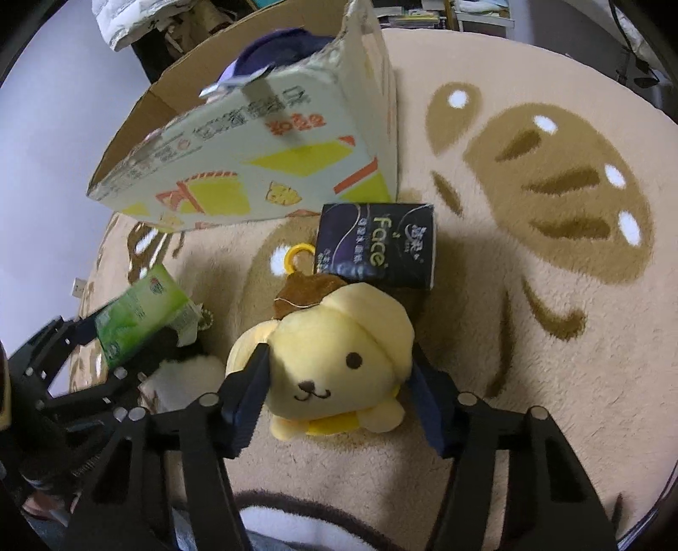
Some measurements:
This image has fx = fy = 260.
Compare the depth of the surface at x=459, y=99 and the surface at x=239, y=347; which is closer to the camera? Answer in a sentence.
Of the surface at x=459, y=99 and the surface at x=239, y=347, the camera is closer to the surface at x=239, y=347.
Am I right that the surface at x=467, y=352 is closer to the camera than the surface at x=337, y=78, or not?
No
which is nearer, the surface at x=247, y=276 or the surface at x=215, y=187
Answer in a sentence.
Checking the surface at x=247, y=276 against the surface at x=215, y=187, the one with less depth is the surface at x=215, y=187.
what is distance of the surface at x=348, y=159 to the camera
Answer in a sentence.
From the viewpoint of this photo, the surface at x=348, y=159 is 0.110 metres away.
